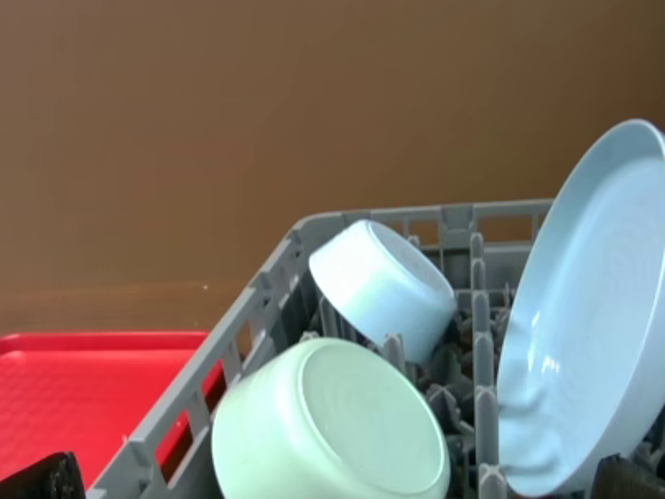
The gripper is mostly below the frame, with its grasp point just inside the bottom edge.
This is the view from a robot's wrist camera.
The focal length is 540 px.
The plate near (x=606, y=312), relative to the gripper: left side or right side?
right
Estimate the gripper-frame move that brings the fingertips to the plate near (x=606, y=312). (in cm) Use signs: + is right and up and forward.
14.5, -6.2, 18.6
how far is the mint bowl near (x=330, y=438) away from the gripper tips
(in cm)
12.8
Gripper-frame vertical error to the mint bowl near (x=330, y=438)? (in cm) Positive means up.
-7.7
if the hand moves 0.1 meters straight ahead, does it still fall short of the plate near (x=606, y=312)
Yes
